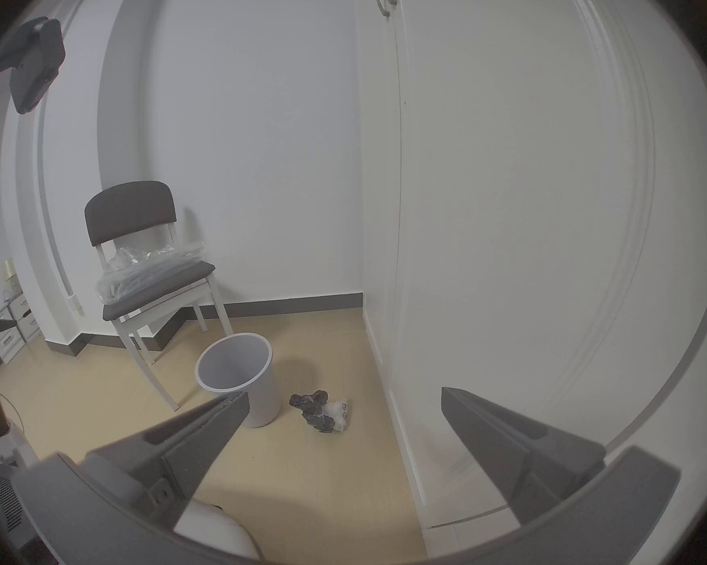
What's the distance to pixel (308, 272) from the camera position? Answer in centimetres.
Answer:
~105.5 centimetres
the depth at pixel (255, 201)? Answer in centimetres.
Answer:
~86.5 centimetres
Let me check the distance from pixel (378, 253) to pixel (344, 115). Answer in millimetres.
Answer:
~675 millimetres
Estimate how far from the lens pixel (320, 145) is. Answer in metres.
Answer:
~0.807 metres
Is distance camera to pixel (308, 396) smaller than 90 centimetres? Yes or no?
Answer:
yes
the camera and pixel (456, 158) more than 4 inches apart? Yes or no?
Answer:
yes
